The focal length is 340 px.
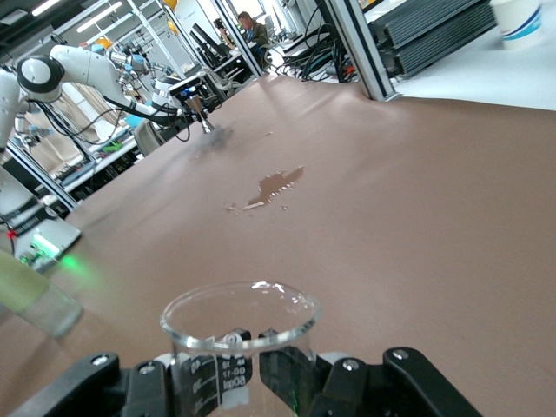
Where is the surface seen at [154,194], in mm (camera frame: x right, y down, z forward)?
(-400, -50, 1067)

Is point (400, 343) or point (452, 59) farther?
point (452, 59)

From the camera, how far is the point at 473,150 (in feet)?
1.371

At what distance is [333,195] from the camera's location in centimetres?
51.0

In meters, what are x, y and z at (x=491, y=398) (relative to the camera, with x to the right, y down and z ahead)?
(0.141, 0.126, 0.222)

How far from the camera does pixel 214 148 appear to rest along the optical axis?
110.4 centimetres

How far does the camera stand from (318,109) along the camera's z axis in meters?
0.853

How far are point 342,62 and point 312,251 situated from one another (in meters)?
0.697

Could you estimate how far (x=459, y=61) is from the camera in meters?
0.658

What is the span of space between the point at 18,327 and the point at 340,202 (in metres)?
0.825

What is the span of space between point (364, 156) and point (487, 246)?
0.274m

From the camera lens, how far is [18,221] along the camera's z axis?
101.6 centimetres

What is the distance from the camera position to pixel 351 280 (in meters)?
0.366

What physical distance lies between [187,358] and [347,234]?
346 mm

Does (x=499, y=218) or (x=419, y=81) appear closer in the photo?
(x=499, y=218)

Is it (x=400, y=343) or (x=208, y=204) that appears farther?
(x=208, y=204)

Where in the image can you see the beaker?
[236,334]

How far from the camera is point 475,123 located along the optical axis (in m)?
0.457
